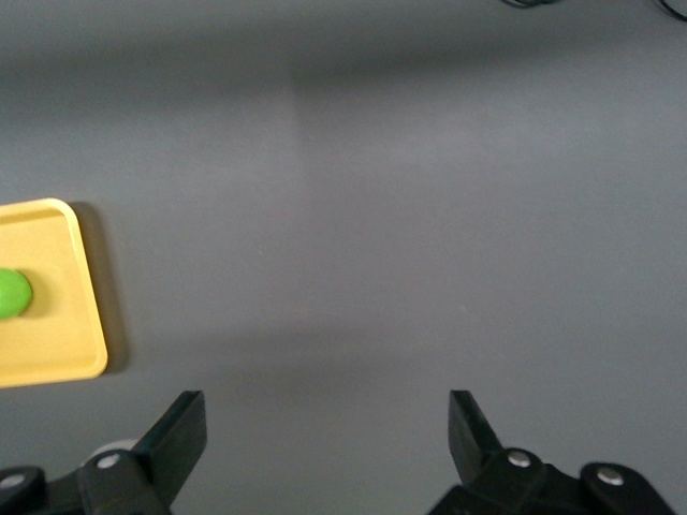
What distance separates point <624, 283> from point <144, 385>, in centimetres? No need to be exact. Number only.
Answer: 71
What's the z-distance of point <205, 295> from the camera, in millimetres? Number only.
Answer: 606
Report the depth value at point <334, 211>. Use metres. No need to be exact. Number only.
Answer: 0.57
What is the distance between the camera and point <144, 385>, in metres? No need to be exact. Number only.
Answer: 0.64
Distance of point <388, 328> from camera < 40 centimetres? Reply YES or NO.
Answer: NO
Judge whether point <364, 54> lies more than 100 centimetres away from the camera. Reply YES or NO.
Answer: NO
